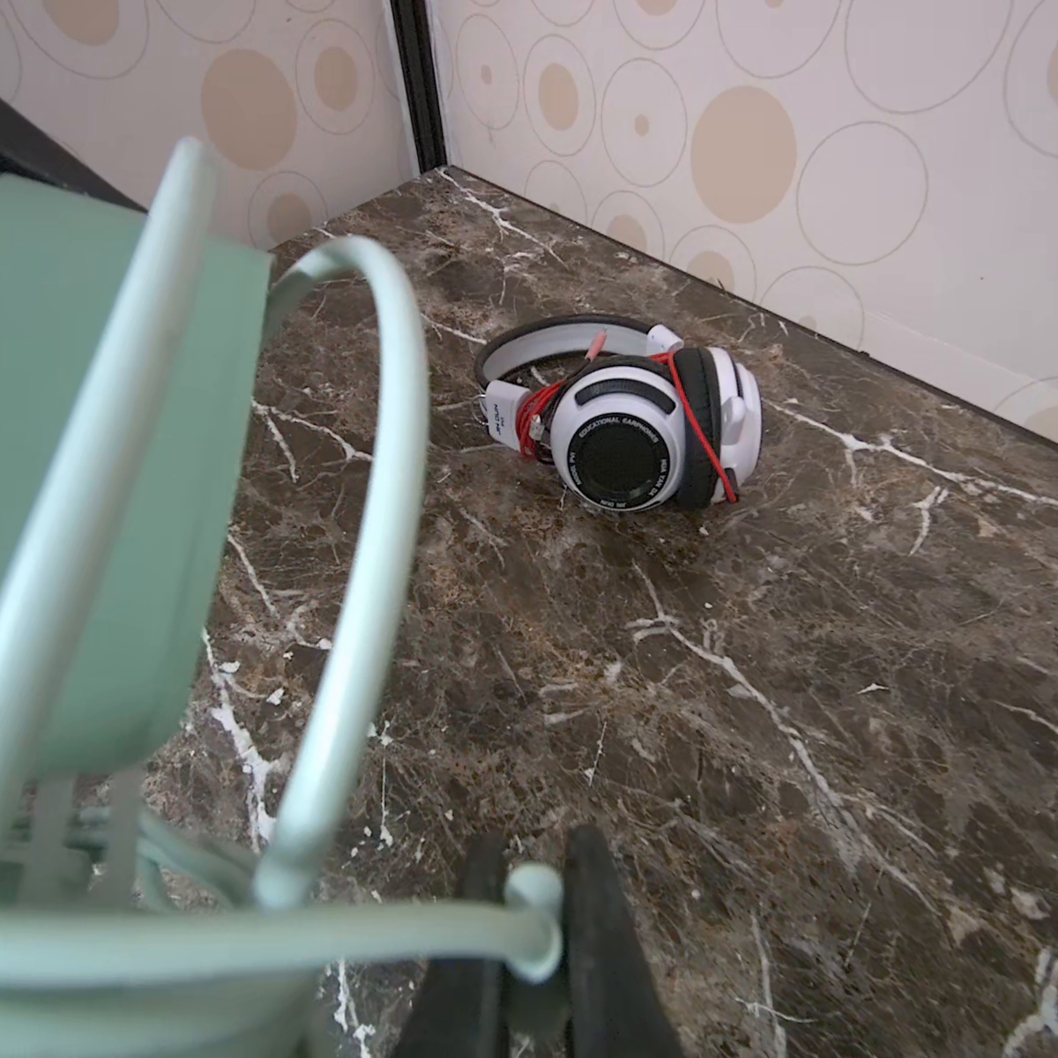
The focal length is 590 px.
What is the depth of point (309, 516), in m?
0.438
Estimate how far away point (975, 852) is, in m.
0.298
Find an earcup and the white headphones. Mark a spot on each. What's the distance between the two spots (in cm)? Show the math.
Earcup: pixel (694, 365), depth ≈ 37.2 cm
White headphones: pixel (647, 428), depth ≈ 36.4 cm
Difference in the image plane ≈ 4.9 cm
Depth difference = 37.2 - 36.4 = 0.8 cm
Straight-line distance = √(difference in the image plane² + depth difference²) = √(4.9² + 0.8²) = 5.0 cm
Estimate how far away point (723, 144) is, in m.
0.546
